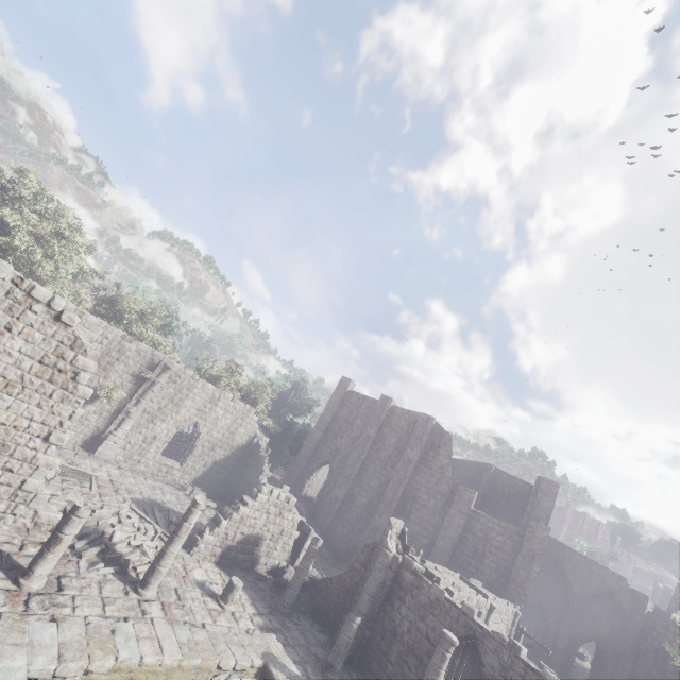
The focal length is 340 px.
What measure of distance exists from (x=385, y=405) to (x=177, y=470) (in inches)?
707

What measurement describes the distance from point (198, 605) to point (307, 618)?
624cm

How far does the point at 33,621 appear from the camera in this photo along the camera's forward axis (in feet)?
28.1

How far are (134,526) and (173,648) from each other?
5618 millimetres

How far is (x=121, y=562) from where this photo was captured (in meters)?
12.2

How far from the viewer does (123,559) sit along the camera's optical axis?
12.3 m

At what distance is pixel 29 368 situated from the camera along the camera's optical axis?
36.1 ft

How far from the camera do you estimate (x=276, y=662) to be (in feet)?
38.1

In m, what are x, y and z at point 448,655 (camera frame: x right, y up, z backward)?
(3.63, -10.51, -11.34)

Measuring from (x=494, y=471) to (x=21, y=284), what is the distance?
125ft

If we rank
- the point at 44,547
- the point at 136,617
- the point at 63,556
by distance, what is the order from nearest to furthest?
the point at 44,547
the point at 136,617
the point at 63,556

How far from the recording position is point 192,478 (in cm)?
2483

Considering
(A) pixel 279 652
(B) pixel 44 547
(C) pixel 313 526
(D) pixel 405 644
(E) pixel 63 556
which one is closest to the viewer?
(B) pixel 44 547

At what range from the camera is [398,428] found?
30938 millimetres

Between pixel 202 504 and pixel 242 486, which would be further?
pixel 242 486

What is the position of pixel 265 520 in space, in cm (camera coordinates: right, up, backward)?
(-392, -944, -1781)

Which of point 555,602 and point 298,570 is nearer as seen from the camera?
point 298,570

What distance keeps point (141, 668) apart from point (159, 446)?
16073mm

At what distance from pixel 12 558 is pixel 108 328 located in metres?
13.1

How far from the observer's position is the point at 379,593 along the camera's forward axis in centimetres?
1566

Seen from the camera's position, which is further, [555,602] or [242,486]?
[555,602]

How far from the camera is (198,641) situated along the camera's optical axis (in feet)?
34.4

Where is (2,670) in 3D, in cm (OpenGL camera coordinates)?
(-680, -667, -686)
